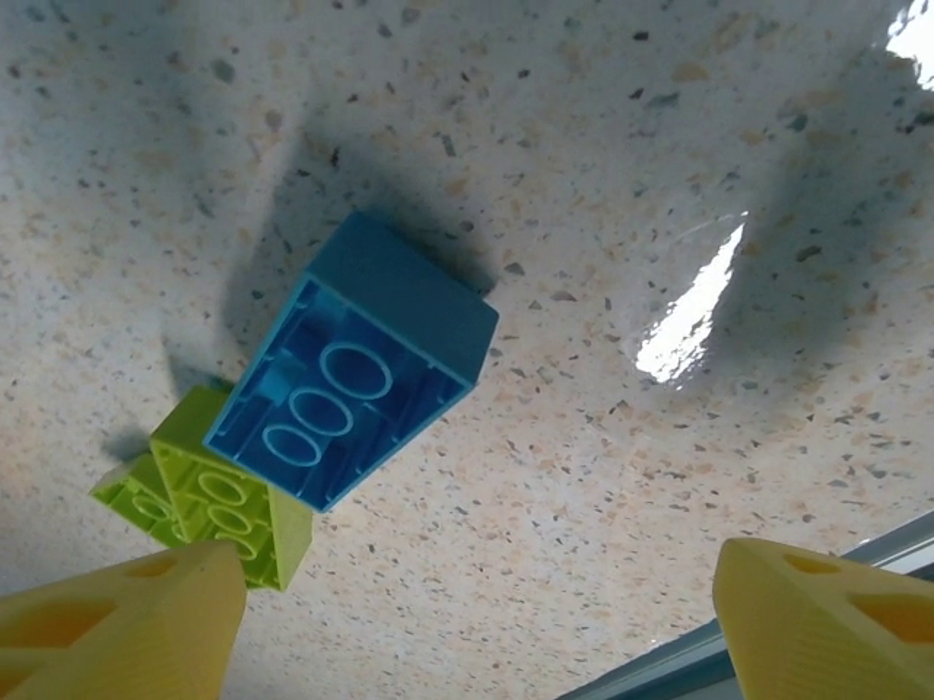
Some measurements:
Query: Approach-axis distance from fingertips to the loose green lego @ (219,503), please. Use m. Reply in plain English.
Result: Looking down the gripper's axis, the fingertips are behind the loose green lego @ (219,503) by 0.049 metres.
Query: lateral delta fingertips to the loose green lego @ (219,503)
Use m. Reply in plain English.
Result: For the fingers to line up with the loose green lego @ (219,503), the hand should shift 0.068 metres left.
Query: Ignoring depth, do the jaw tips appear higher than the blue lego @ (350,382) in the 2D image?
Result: No.
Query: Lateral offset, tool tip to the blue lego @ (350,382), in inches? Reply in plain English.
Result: The lateral offset of the blue lego @ (350,382) from the gripper fingertips is 0.9 inches left.
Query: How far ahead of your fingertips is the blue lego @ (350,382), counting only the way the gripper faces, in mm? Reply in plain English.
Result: Projected onto the approach axis, the distance from the fingertips to the blue lego @ (350,382) comes to 20 millimetres.
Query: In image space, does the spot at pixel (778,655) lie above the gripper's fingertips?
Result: No.
